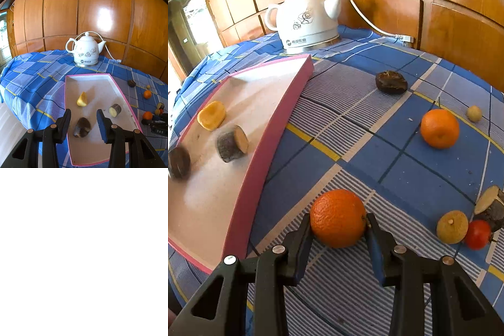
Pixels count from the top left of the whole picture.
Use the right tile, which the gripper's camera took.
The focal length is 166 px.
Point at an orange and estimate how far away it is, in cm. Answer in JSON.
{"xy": [338, 218], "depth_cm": 9.5}
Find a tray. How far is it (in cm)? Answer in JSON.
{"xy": [277, 114], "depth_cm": 14.8}
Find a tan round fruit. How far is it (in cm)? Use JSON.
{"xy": [452, 226], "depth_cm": 9.3}
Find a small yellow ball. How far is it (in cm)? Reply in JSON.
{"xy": [474, 114], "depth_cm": 15.7}
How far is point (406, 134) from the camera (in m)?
0.160
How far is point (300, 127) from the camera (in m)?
0.173
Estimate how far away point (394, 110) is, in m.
0.178
